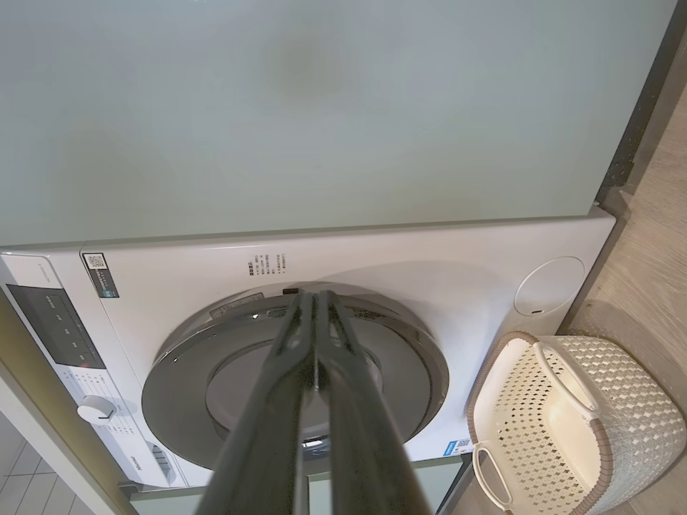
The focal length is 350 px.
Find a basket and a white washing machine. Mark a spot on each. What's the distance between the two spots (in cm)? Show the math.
Basket: pixel (554, 380), depth ≈ 40.8 cm
White washing machine: pixel (150, 313), depth ≈ 43.6 cm
Offset in the image plane ≈ 50.0 cm
Depth offset = 43.6 − 40.8 = 2.8 cm
Straight-line distance = √(offset in the image plane² + depth offset²) = √(50.0² + 2.8²) = 50.1 cm
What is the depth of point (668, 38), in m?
0.335
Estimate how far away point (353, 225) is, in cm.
40.1
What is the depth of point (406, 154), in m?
0.364
